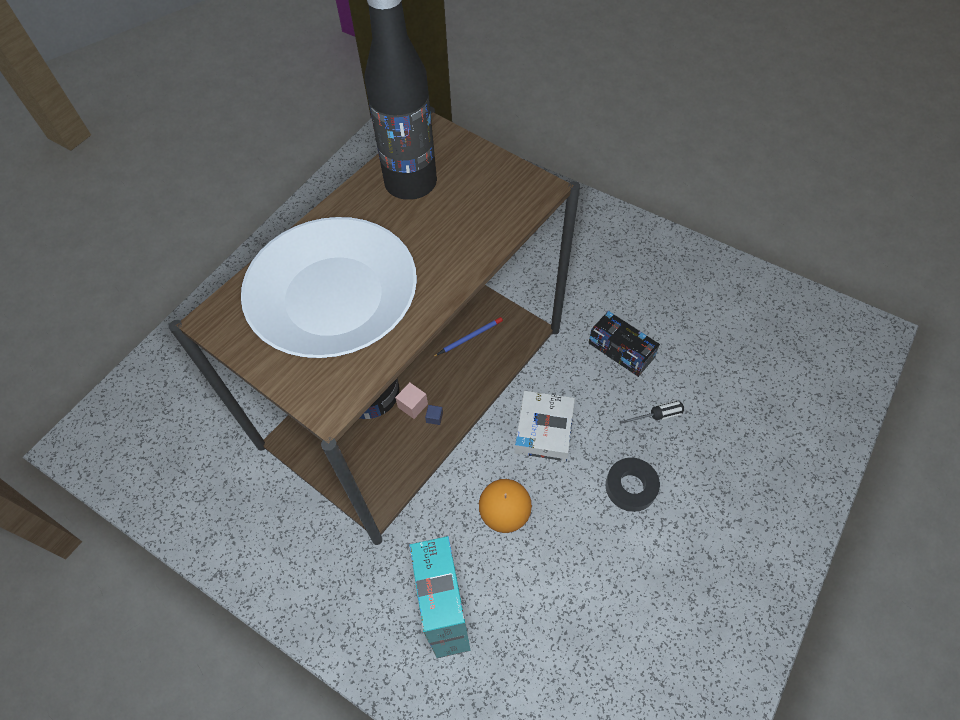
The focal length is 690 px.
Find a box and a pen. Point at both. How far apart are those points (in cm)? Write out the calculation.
Box: at (623, 343), depth: about 96.9 cm
Pen: at (470, 336), depth: about 100.9 cm
Offset across the image: about 21.5 cm
Depth offset = 100.9 - 96.9 = 4.0 cm
Total distance = sqrt(offset across the image^2 + depth offset^2) = sqrt(21.5^2 + 4.0^2) = 21.9 cm
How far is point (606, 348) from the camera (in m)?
0.992
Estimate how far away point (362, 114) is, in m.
2.653
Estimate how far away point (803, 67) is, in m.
2.744
